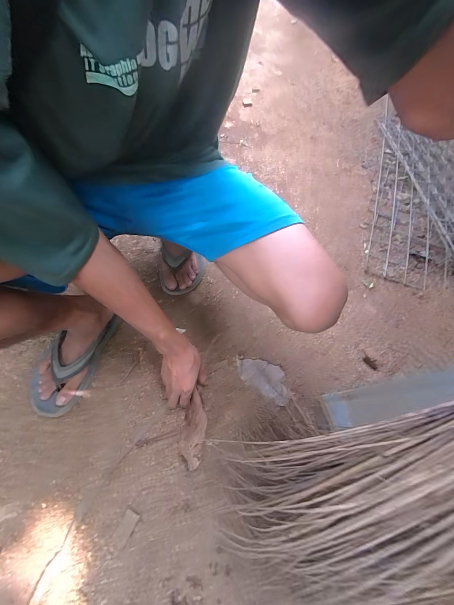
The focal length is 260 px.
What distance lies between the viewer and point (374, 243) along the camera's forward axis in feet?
2.183

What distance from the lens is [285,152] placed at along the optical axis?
795 mm

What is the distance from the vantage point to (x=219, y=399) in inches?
20.54

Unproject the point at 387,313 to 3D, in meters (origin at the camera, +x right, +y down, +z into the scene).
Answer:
(0.375, 0.026, 0.600)

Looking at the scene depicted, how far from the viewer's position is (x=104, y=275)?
0.315 m

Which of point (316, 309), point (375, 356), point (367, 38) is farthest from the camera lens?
point (375, 356)

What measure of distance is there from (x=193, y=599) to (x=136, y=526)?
13.3 cm

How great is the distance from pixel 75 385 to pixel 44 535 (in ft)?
0.769

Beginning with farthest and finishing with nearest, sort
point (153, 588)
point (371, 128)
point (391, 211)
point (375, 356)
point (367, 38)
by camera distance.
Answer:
point (371, 128) → point (391, 211) → point (375, 356) → point (153, 588) → point (367, 38)

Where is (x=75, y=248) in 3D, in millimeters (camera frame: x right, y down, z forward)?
(-162, -57, 273)

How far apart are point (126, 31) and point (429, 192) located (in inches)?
34.04

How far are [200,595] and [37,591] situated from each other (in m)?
0.244

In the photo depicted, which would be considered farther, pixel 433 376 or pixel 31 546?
pixel 433 376

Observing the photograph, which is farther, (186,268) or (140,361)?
(186,268)

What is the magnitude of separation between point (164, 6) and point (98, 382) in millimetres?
550

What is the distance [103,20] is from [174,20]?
45 mm

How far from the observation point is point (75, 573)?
15.69 inches

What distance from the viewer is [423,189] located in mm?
731

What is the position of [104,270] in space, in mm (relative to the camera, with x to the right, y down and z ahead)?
(-151, -39, 315)

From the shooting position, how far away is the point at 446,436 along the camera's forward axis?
0.130 meters

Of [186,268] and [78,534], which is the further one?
[186,268]

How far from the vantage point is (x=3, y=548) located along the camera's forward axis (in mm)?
409

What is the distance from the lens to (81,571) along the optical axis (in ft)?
1.309
